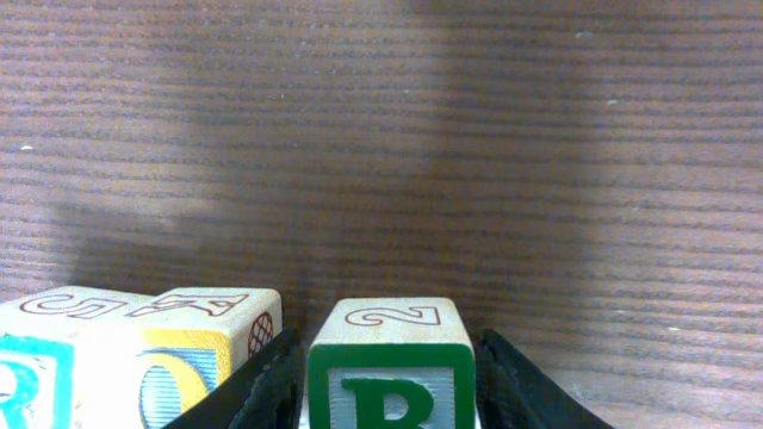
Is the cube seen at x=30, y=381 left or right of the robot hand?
Left!

